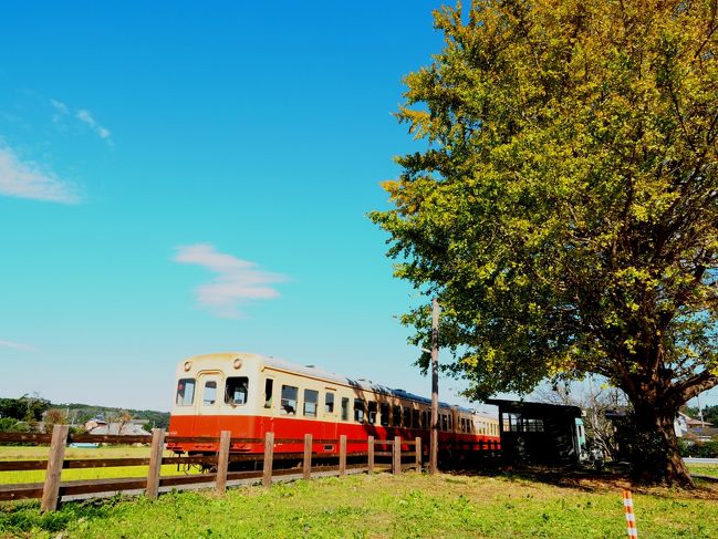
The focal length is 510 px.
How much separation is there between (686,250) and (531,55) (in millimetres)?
8453

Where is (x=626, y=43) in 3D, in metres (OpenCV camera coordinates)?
(8.48, -7.15, 16.02)

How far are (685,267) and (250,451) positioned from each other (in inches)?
546

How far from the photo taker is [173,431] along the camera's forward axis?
657 inches

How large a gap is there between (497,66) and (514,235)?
800cm

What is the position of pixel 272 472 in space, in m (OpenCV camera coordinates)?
(-2.19, 5.14, 12.84)

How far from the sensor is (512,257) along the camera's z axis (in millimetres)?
14114

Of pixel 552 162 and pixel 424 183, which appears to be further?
pixel 424 183

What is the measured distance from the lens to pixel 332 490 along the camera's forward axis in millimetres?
12562

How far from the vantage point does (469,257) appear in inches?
602

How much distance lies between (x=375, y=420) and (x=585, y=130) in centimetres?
1385

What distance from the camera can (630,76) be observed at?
1364cm

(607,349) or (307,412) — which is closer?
(607,349)

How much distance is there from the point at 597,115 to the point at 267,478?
42.9ft

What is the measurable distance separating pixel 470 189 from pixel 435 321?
5.30 m

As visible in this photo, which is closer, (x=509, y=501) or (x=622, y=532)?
(x=622, y=532)

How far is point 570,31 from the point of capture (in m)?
17.5

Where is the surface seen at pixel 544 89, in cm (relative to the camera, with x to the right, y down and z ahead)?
(622, -603, 1693)

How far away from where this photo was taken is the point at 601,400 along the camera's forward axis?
44.5 meters

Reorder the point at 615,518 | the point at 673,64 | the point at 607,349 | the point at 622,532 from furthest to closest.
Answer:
the point at 607,349, the point at 673,64, the point at 615,518, the point at 622,532

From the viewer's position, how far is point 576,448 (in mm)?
27246

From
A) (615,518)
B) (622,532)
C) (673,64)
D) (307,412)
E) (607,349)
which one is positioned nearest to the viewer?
(622,532)

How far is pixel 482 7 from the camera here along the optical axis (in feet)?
63.7
